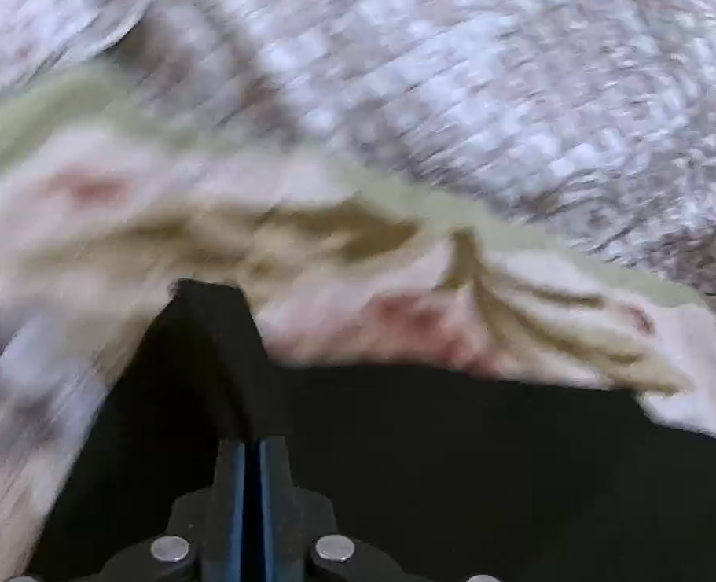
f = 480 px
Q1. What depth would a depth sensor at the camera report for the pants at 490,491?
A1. 206 millimeters

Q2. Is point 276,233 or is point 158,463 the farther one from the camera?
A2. point 276,233

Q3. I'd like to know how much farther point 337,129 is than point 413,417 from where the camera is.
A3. 223 millimeters

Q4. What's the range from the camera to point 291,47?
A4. 414 millimeters

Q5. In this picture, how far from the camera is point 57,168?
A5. 269 millimeters

